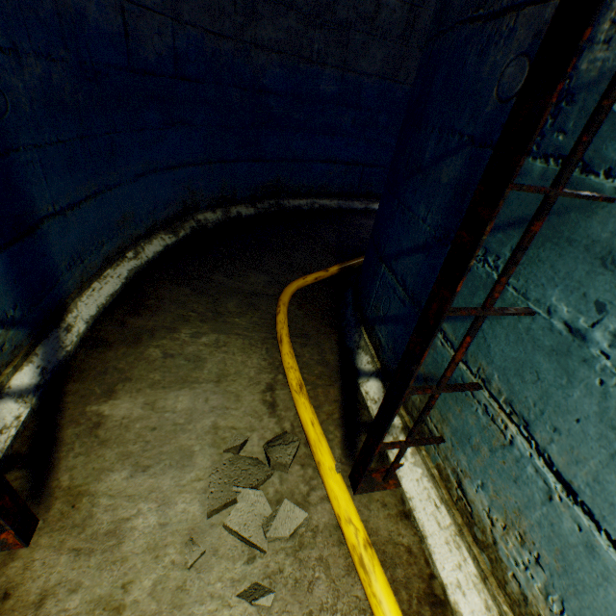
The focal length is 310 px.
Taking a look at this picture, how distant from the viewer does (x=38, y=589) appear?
2.97ft

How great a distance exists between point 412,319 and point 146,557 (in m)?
1.30

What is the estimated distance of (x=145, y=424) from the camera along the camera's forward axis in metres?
1.37

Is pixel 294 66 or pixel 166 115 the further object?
pixel 294 66

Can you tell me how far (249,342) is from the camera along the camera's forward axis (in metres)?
1.91

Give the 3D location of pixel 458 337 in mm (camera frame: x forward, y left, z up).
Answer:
(1102, -539, -105)

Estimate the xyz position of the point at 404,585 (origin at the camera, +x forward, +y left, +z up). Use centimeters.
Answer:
(104, -33, -94)

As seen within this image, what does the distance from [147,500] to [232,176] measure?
3.09 m

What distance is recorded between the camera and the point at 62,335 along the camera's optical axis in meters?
1.59

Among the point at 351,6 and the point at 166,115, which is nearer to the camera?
the point at 166,115

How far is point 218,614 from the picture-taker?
92 centimetres

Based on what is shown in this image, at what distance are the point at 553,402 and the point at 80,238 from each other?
228cm

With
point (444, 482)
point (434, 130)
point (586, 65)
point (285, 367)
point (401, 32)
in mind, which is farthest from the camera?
point (401, 32)

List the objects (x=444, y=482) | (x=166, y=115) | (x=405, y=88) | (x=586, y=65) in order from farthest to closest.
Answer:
(x=405, y=88)
(x=166, y=115)
(x=444, y=482)
(x=586, y=65)

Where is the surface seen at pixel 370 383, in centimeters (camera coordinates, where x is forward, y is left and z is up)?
(166, -33, -41)

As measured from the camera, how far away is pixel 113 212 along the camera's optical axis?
208 cm

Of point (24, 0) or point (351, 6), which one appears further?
point (351, 6)

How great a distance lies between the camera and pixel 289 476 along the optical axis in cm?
128

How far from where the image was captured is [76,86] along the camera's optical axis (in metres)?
1.62

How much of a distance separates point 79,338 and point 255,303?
1.05 meters

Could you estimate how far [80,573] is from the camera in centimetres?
95

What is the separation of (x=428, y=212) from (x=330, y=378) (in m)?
1.01

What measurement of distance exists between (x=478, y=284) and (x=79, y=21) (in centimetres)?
228
